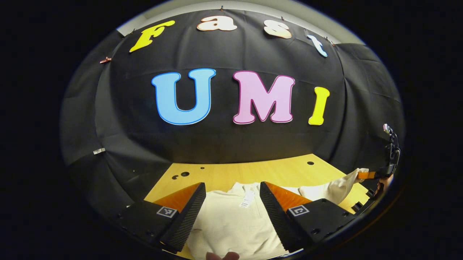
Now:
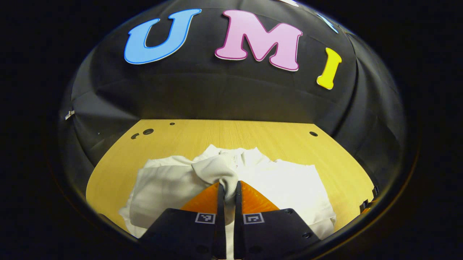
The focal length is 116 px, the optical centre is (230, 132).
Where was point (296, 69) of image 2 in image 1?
[291, 119]
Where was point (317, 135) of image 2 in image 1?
[313, 163]
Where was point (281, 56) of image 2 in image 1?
[279, 112]
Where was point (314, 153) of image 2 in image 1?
[309, 179]
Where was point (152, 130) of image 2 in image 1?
[187, 172]
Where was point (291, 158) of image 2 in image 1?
[290, 185]
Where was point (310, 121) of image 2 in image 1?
[309, 151]
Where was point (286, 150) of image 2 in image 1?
[287, 180]
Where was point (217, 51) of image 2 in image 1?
[235, 118]
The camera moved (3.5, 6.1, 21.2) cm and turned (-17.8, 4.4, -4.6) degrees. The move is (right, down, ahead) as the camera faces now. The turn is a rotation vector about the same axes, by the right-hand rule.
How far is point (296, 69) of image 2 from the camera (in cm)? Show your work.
In image 1: (291, 119)
Lens distortion: too large to triangulate
Depth ~ 36.6 cm
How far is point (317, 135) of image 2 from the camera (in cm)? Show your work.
In image 1: (313, 163)
Lens distortion: too large to triangulate
Depth ~ 50.8 cm
